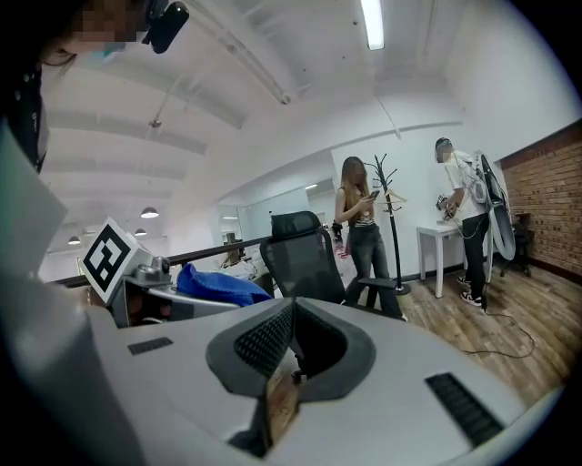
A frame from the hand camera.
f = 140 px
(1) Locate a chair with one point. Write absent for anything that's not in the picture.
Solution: (x=305, y=264)
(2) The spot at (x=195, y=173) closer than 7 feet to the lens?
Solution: No
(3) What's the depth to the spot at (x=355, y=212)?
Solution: 3.6 feet
